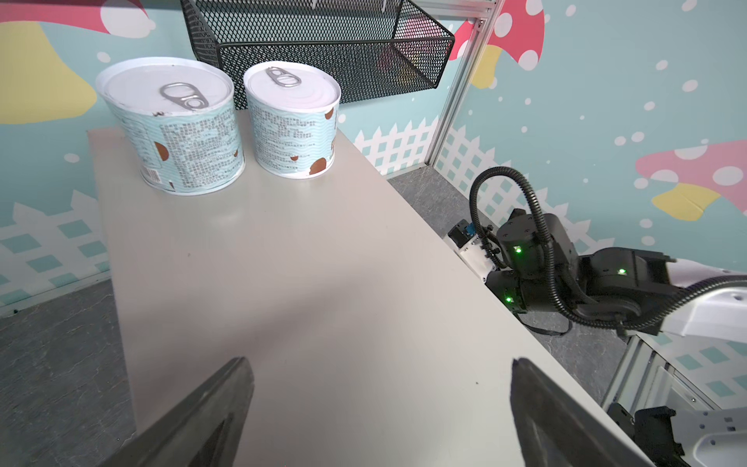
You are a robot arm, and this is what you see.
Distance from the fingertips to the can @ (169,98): 19.7 centimeters.
